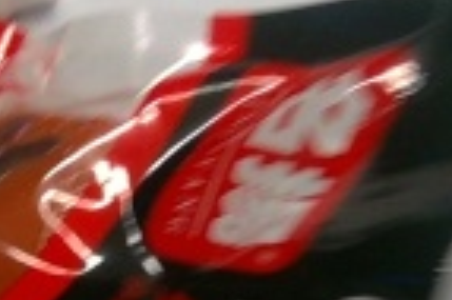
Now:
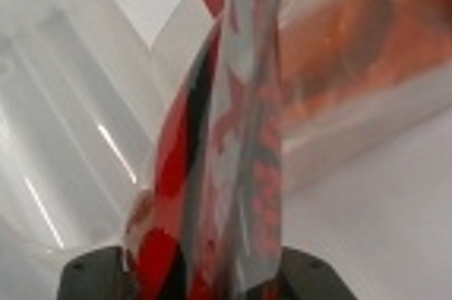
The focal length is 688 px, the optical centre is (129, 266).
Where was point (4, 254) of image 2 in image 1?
out of view
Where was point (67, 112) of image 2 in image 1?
out of view
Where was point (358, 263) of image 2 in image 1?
out of view
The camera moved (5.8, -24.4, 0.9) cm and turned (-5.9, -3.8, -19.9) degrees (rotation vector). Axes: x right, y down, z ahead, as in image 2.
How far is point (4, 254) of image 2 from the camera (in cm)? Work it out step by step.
Same point in image 1: out of view, so can't triangulate
Estimated depth ~ 24.9 cm
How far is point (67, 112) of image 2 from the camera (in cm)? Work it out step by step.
Same point in image 1: out of view, so can't triangulate
Estimated depth ~ 26.9 cm
